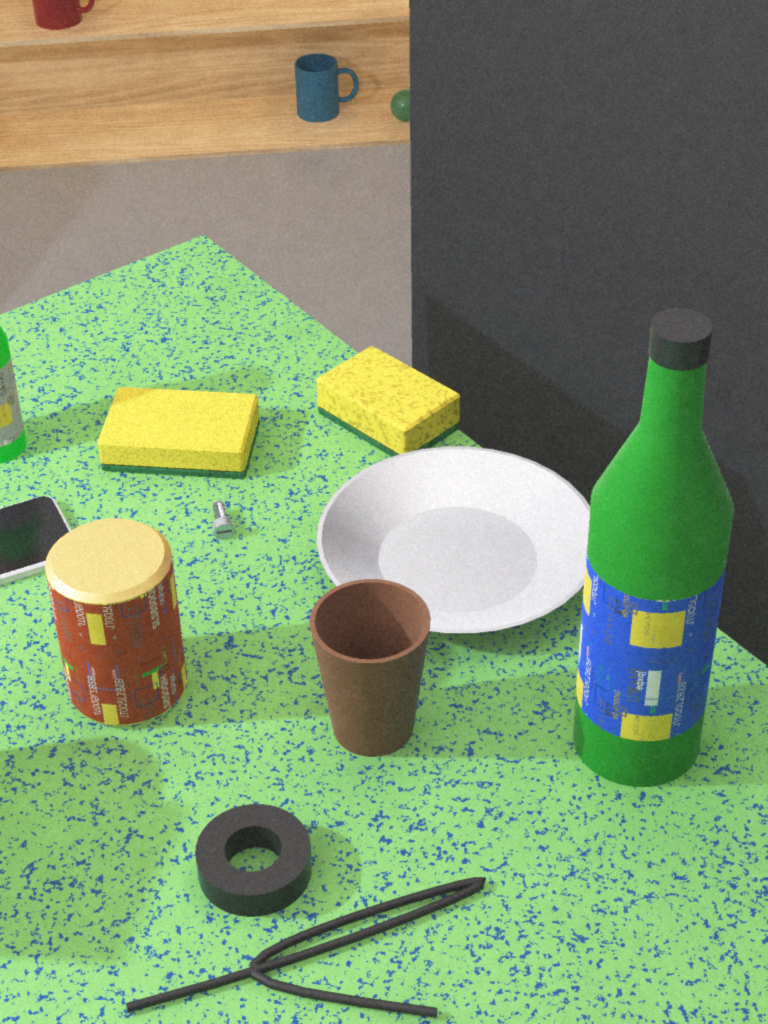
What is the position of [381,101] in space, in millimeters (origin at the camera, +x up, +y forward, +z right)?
(747, 3264, -5)

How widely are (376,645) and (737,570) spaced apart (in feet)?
1.683

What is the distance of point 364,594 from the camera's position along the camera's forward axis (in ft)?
3.482

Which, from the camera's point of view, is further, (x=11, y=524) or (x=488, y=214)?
(x=488, y=214)

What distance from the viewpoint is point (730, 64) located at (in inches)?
49.73

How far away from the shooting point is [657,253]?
141.3cm

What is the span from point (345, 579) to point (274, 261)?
1.779 meters

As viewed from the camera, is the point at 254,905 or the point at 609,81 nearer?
the point at 254,905

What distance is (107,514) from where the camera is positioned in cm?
124.7

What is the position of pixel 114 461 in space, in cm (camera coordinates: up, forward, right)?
(3.6, 127.4, -19.2)

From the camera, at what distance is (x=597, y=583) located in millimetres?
973

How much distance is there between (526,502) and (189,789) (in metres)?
0.324

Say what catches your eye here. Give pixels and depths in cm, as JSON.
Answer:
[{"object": "can", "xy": [117, 621], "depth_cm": 103.3}, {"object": "bolt", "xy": [222, 522], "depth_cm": 121.5}]

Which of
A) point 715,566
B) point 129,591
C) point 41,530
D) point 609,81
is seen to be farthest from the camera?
point 609,81

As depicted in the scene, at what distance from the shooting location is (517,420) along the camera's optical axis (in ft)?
5.507

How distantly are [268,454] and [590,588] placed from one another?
1.237ft

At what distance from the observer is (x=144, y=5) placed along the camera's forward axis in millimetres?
3054

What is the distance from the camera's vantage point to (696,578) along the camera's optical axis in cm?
94.8
